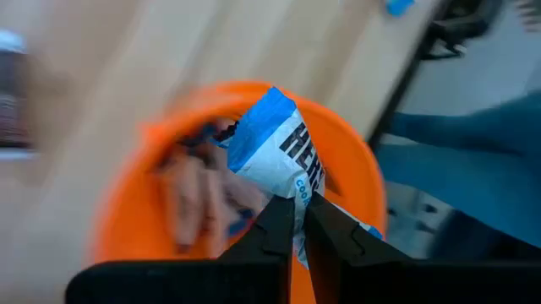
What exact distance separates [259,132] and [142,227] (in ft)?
0.340

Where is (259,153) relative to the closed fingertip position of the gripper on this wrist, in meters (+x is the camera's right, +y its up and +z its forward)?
(-0.014, 0.019, -0.022)

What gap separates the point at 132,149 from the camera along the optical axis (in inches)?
8.08

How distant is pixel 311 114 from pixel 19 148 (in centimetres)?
18.7

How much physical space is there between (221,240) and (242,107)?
120 mm

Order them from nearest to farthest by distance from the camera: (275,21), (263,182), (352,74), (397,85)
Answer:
(263,182)
(275,21)
(352,74)
(397,85)

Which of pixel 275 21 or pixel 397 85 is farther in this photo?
pixel 397 85

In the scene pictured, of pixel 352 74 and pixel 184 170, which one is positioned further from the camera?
pixel 352 74

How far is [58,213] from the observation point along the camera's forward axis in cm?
19.6

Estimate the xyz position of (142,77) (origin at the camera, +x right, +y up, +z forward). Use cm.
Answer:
(-9.4, 5.6, 19.7)

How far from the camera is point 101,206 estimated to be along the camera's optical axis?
0.206 m

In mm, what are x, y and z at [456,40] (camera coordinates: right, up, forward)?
(179, 112, 264)

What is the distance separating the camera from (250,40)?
22.1 centimetres

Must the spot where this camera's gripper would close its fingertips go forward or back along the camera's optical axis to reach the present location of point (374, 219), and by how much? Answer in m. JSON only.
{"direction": "forward", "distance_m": 0.049}

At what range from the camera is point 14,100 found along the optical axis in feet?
0.547

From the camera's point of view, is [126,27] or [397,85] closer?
[126,27]

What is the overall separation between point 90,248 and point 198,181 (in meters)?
0.106

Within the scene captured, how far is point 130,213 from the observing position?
12.3 cm

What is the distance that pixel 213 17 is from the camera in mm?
206

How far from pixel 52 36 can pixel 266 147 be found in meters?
0.178

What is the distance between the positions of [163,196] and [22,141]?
0.309 feet

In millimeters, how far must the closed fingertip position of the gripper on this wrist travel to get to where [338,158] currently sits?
66

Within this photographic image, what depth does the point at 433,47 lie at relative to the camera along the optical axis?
287 millimetres

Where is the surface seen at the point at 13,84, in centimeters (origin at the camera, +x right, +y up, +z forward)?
(-15.9, 4.3, 16.6)

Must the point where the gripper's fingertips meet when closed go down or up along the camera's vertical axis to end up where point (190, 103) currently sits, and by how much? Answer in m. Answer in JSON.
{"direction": "up", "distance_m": 0.059}

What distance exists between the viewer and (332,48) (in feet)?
0.823

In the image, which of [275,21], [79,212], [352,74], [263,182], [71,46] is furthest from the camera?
[352,74]
